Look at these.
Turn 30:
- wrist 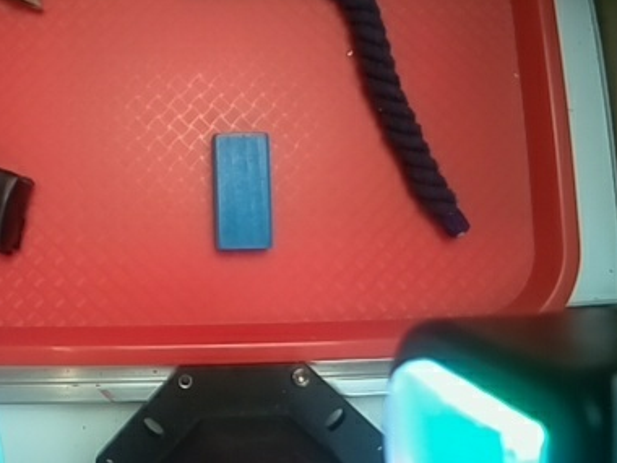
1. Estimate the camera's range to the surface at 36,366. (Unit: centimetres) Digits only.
25.9
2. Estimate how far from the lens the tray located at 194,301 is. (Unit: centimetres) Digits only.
28.3
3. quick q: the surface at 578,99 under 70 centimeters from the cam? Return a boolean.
true
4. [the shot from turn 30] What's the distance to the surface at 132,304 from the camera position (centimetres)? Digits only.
27.7
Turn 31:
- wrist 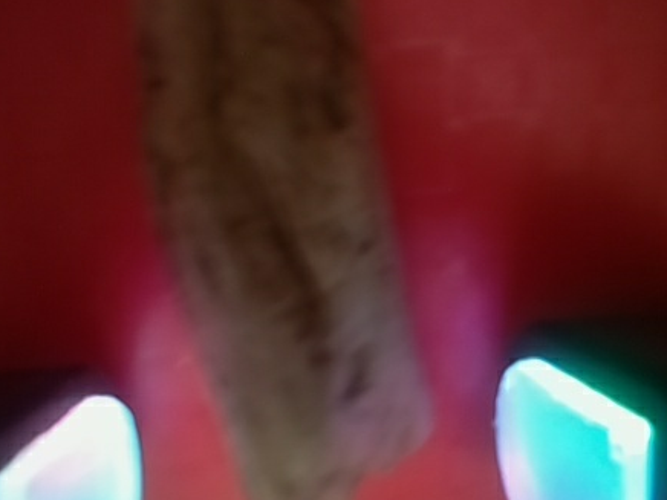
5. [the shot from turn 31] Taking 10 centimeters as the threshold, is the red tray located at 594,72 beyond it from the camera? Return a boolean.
false
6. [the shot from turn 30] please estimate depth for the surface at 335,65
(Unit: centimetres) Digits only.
30.5
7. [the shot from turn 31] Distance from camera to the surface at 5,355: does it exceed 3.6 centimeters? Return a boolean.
true
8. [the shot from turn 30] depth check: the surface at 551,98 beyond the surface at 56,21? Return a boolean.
true
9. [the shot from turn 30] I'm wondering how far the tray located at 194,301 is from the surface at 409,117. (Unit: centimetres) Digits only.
15.4
